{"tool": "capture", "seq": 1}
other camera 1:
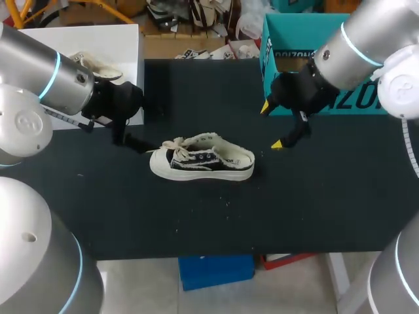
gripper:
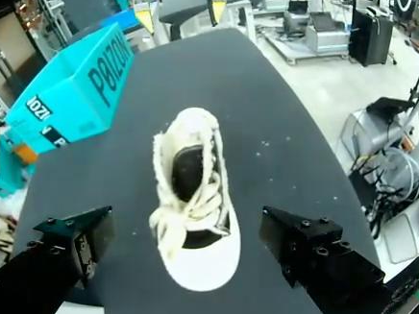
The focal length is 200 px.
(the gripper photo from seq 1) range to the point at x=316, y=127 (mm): 316
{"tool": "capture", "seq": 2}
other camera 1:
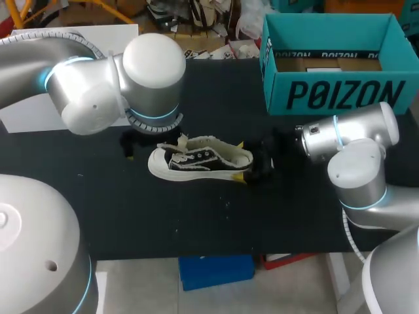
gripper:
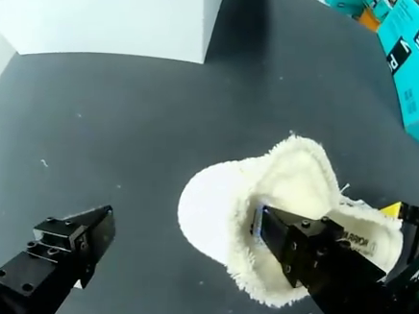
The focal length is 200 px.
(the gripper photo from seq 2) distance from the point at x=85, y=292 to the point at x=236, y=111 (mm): 268
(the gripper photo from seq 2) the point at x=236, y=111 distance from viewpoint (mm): 217
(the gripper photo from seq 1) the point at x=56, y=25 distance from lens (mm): 2186
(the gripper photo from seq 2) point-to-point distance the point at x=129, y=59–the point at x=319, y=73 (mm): 264
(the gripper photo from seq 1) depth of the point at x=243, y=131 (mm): 342
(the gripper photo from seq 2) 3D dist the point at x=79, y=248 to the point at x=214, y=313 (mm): 170
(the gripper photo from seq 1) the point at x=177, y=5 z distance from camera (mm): 1164
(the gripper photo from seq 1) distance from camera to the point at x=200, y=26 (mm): 2431
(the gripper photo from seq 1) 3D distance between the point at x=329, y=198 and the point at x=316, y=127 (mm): 131
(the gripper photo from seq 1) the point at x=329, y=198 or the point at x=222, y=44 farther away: point at x=222, y=44
